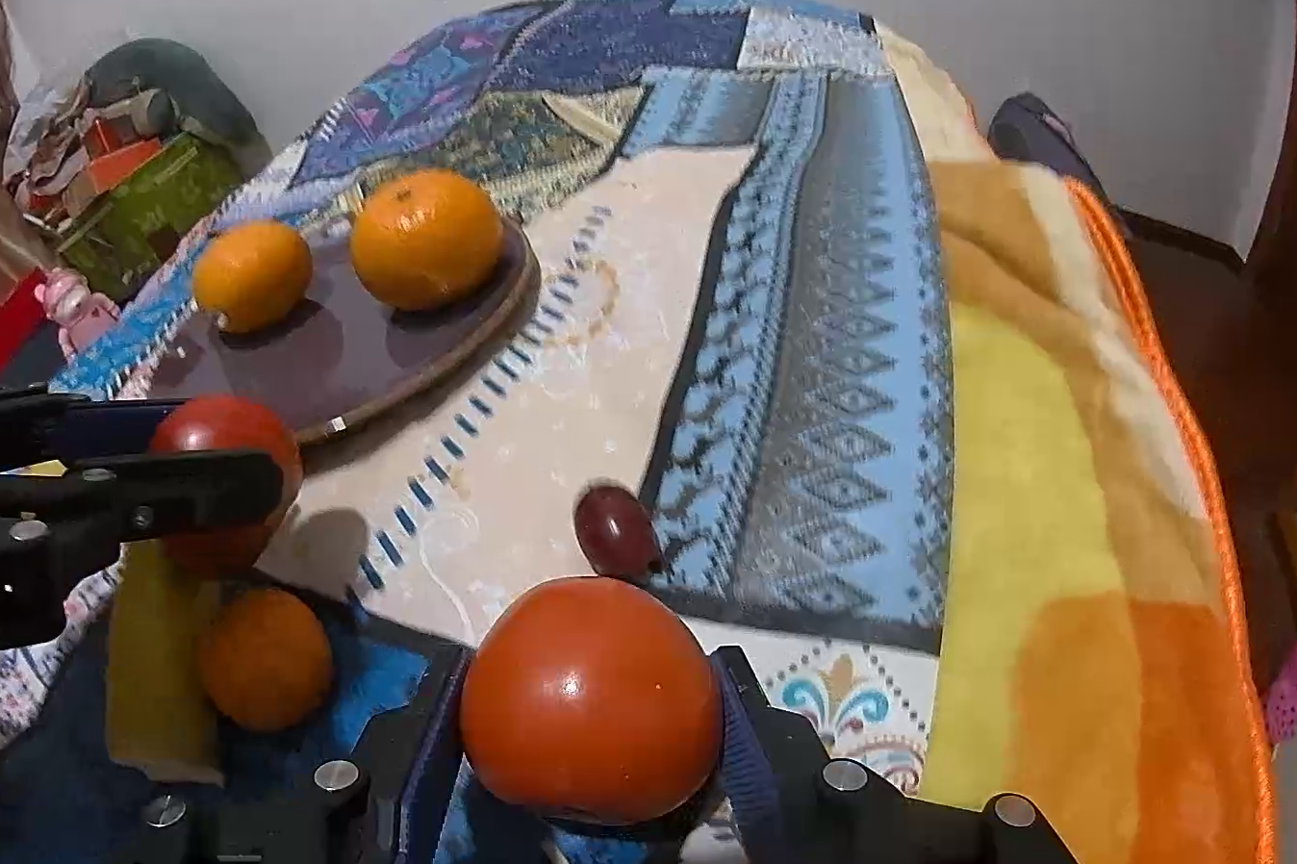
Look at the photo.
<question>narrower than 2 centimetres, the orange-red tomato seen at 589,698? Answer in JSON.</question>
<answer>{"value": false}</answer>
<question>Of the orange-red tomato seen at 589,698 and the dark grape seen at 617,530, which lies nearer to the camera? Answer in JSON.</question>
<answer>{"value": "orange-red tomato"}</answer>
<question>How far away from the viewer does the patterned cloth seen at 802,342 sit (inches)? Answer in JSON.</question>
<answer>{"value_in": 6.6}</answer>
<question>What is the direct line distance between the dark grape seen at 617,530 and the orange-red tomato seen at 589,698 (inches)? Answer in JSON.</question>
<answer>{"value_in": 2.6}</answer>
